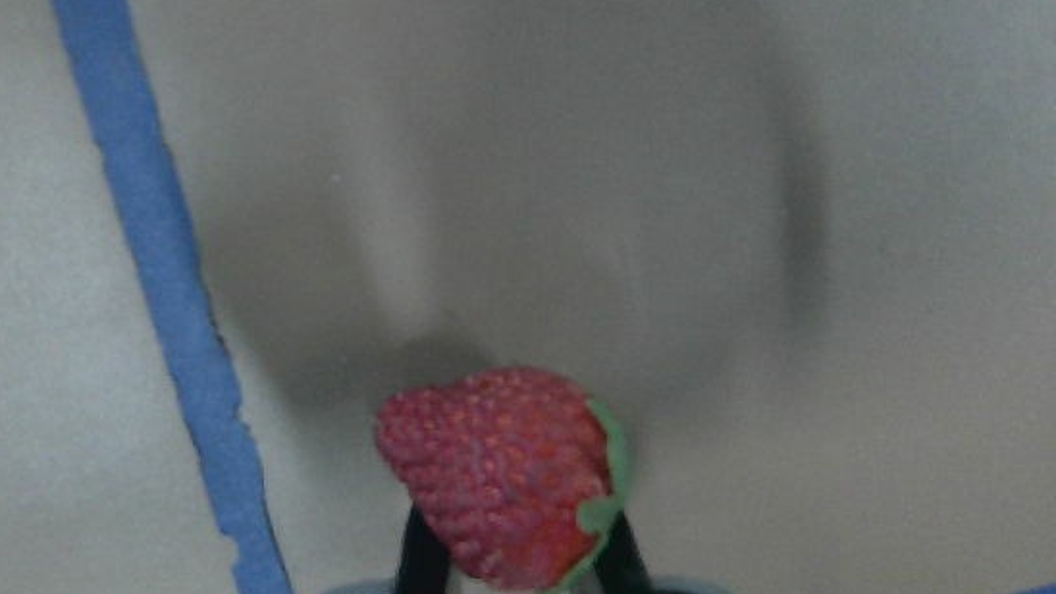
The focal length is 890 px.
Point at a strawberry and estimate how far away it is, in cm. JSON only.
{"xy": [509, 459], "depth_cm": 12.7}
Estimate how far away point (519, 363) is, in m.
0.145
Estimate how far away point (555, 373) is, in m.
0.147
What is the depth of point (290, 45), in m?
0.123
